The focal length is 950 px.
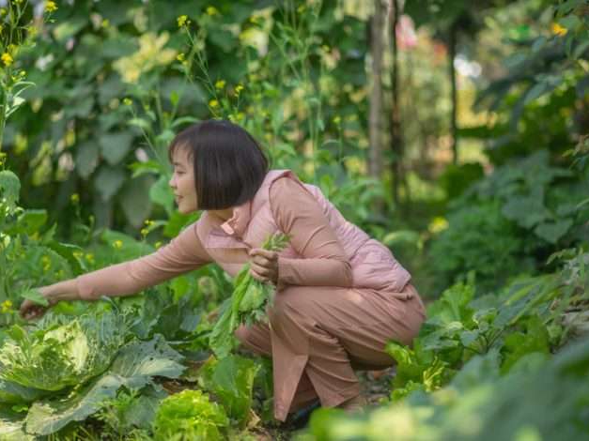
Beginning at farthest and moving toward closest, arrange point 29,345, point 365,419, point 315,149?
point 315,149, point 29,345, point 365,419

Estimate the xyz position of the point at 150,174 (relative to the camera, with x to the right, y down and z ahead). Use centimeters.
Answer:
(-69, -22, 454)

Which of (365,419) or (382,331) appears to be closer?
(365,419)

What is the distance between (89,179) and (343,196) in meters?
1.61

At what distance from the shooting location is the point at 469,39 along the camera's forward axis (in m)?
6.40

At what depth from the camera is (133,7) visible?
444 cm

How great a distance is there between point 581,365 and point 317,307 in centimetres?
112

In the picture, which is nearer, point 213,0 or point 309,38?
point 309,38

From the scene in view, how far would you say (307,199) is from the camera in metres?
2.58

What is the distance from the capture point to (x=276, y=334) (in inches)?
103

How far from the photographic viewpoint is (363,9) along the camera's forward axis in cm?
779

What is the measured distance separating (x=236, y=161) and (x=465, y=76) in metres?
6.19

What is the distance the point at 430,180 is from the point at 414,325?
417 cm

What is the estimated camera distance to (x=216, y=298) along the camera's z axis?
349 centimetres

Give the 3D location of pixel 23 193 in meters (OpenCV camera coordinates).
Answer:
(-1.33, -0.13, 4.67)

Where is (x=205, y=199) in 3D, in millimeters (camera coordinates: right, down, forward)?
(-241, -57, 2566)

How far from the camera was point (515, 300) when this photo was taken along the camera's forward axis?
269 centimetres

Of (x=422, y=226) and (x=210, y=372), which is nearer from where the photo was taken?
(x=210, y=372)

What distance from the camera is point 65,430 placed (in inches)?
97.8

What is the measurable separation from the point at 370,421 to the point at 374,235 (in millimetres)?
2633

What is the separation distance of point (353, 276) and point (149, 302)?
0.64m

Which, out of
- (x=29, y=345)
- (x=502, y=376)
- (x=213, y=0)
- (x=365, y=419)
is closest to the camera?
(x=365, y=419)

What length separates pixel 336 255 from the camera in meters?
2.56
